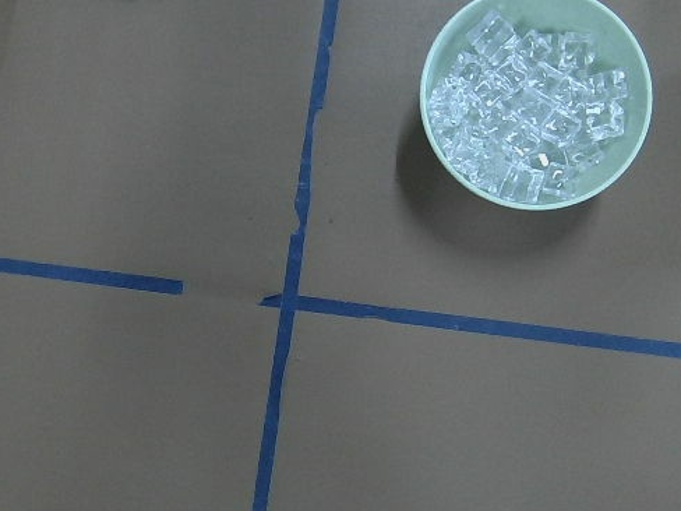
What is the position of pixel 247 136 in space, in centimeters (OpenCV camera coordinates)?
(-6.3, -8.1, 44.0)

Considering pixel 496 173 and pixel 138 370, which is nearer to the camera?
pixel 496 173

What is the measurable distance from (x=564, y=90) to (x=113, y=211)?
303mm

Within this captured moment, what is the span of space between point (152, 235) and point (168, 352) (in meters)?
0.079

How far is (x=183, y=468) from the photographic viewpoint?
42.4 centimetres

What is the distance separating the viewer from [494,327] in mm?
425

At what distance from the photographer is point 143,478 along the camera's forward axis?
0.424 m

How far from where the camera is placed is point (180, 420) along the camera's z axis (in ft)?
1.398

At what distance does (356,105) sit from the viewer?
0.439 metres

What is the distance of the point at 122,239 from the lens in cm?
43.7

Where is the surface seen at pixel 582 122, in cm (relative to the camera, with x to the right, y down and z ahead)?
(14.9, -8.2, 39.7)

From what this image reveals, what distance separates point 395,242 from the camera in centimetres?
43.1

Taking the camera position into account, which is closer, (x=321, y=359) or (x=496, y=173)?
(x=496, y=173)

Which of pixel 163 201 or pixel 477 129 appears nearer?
pixel 477 129

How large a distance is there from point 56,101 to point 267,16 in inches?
6.13

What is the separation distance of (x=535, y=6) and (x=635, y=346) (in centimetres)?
22.6

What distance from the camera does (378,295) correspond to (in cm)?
42.9

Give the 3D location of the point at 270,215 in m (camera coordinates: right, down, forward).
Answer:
(-0.047, -0.027, 0.435)

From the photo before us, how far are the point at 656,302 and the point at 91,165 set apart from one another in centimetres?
38.9

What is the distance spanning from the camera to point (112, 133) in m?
0.443

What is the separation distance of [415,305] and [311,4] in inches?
8.54
